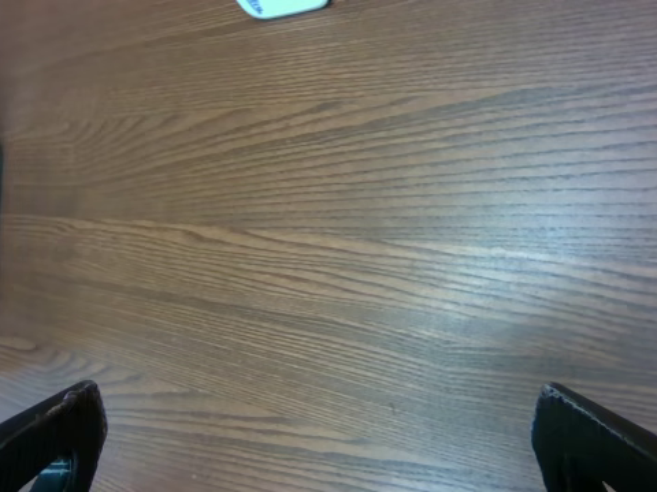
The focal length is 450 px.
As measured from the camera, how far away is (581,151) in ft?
1.022

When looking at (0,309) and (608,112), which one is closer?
(608,112)

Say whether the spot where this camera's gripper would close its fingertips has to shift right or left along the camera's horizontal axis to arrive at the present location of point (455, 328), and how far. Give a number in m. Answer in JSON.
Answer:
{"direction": "right", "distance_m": 0.098}

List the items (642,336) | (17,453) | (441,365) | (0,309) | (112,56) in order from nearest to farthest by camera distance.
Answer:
(17,453) < (642,336) < (441,365) < (112,56) < (0,309)

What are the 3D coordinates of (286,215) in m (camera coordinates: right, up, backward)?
(-0.038, 0.028, -0.407)

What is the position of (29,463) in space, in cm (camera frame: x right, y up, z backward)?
(-4.9, -3.6, -7.0)

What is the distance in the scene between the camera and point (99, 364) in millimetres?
496

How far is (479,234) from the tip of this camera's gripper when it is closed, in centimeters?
27.0

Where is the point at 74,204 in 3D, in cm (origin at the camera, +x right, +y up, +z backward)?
(-31.3, 5.2, -53.5)

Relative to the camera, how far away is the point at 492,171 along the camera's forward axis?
0.335 meters

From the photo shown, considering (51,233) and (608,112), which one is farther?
(51,233)

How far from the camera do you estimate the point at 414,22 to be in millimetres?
370

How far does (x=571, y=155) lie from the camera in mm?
314

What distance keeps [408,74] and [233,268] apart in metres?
0.236

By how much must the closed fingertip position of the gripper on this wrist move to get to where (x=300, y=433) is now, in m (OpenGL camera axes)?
(-0.021, -0.129, -0.289)

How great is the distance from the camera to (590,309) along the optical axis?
0.302m

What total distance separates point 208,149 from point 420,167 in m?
0.221

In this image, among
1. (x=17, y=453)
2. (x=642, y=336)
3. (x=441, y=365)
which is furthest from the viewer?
(x=441, y=365)

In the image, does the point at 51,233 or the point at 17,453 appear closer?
the point at 17,453

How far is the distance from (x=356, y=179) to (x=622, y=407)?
0.816 ft

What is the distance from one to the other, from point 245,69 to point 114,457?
43.8 cm

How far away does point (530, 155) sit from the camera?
32.5 cm

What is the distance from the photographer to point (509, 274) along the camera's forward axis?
324 mm

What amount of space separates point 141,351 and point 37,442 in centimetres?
43.4

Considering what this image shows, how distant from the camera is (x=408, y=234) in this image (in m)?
0.358

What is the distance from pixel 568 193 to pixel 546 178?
18mm

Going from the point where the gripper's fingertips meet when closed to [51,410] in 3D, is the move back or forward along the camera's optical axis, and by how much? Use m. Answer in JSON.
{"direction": "back", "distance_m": 0.019}
